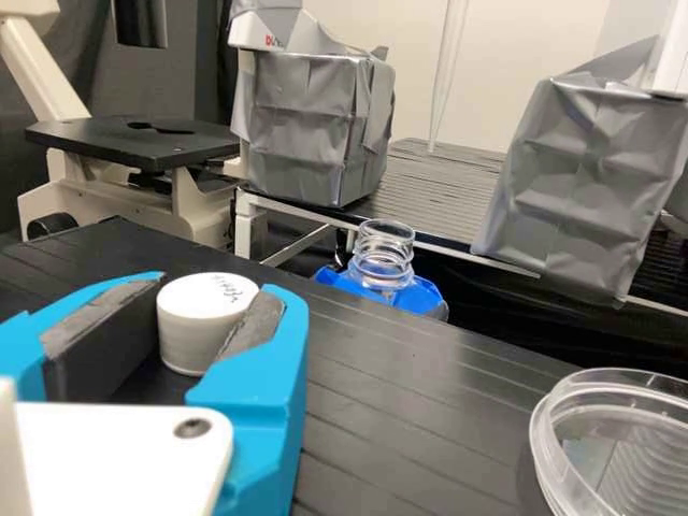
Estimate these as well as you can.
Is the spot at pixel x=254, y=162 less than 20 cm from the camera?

No.

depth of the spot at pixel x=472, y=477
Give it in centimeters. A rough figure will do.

The camera is 14 cm from the spot at pixel x=472, y=477.

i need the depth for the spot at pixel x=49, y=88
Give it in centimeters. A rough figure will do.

51 cm, roughly.

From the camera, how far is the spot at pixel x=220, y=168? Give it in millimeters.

Estimated at 435 mm.

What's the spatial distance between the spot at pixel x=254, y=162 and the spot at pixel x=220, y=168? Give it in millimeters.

~62 mm

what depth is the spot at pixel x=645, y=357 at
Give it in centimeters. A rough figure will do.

Looks like 49 cm.

